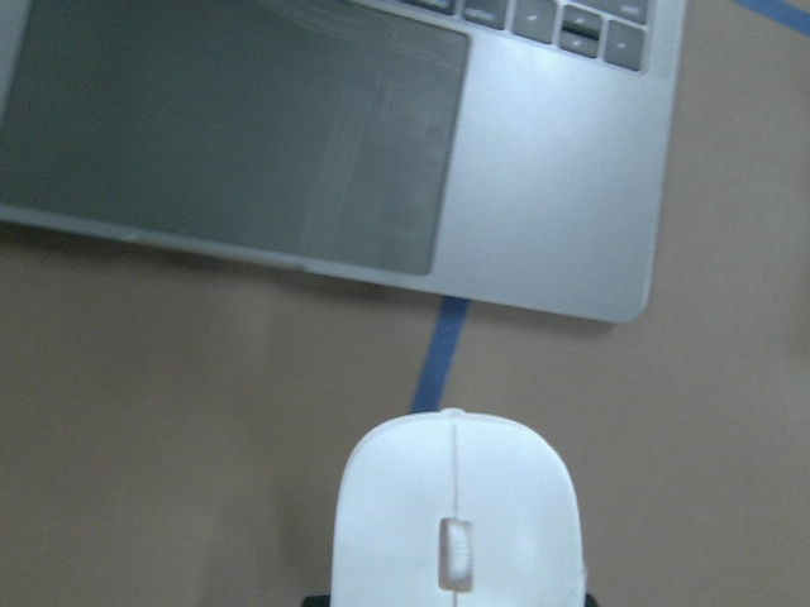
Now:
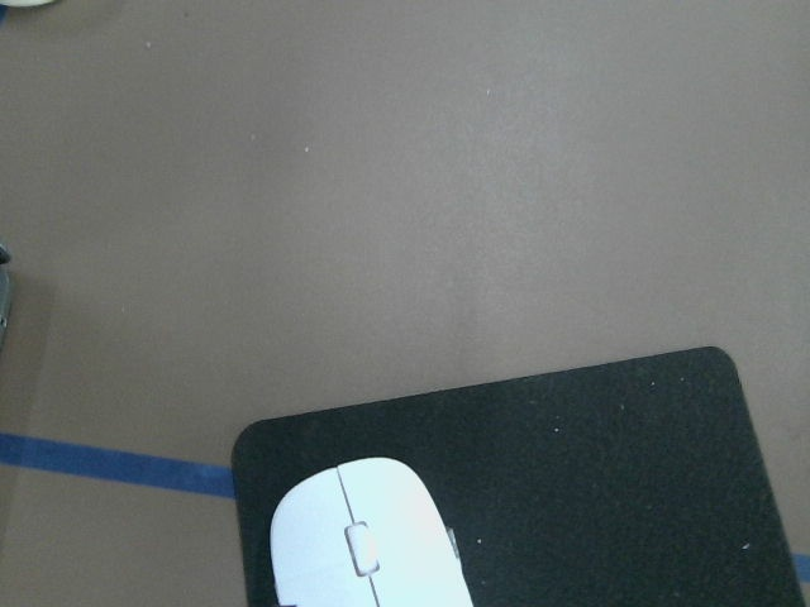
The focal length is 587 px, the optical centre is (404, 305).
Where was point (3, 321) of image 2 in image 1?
out of view
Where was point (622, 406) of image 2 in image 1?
out of view
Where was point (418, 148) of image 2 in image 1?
out of view
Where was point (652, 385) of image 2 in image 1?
out of view
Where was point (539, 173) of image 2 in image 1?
out of view
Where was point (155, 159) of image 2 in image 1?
out of view
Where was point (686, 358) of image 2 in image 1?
out of view
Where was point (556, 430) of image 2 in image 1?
out of view
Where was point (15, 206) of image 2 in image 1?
out of view
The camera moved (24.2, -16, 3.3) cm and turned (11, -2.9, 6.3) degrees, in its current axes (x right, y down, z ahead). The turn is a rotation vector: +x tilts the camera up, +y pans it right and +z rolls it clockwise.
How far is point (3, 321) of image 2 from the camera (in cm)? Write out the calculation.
In image 1: out of view, so can't triangulate
Estimated depth ~ 22.6 cm
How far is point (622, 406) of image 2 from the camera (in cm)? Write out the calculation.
In image 1: out of view, so can't triangulate
Estimated depth ~ 26.2 cm
